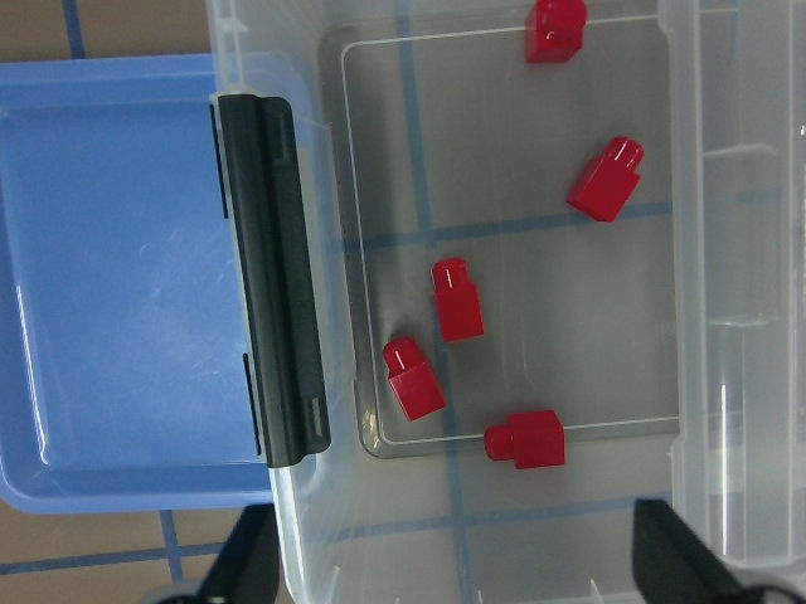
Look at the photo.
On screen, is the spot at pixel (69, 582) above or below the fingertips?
below
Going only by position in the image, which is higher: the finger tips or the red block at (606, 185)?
the red block at (606, 185)
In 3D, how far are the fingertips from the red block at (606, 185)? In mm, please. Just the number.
304
